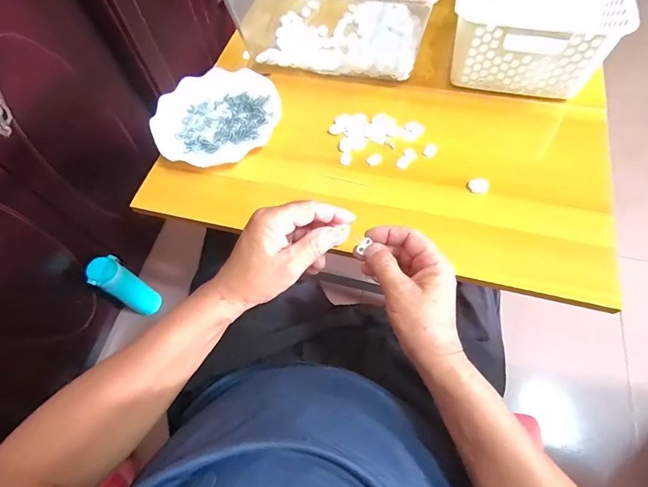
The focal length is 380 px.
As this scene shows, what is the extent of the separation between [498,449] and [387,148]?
374 millimetres

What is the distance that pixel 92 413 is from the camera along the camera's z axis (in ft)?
1.012

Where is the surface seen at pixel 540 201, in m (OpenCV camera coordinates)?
(0.257, -0.050, 0.448)

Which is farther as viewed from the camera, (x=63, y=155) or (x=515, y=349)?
(x=515, y=349)

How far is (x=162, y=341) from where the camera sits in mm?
329

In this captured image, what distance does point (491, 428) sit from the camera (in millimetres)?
298

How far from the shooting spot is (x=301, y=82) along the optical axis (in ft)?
1.904

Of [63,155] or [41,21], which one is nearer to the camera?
[41,21]

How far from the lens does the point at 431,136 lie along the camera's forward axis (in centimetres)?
52.2

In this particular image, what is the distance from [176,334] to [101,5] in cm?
70.6

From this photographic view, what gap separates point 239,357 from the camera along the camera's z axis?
0.464 m

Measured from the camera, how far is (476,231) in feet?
1.498

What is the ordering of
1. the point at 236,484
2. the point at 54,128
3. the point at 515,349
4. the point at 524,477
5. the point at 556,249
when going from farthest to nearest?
the point at 515,349 > the point at 54,128 > the point at 556,249 > the point at 524,477 > the point at 236,484

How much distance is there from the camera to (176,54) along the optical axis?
1004 millimetres

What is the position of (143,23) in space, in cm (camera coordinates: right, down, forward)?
(-38.1, -46.5, 79.9)

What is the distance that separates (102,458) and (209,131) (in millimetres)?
423

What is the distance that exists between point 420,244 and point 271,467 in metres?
0.219

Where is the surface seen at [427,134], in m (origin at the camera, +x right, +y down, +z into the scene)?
(0.143, -0.151, 0.523)

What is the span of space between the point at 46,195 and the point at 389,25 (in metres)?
0.681

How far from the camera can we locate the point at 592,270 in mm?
399

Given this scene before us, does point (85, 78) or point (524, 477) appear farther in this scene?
point (85, 78)

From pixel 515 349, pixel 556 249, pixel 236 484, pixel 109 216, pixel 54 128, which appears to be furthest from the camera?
pixel 515 349

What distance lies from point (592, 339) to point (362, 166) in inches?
32.90
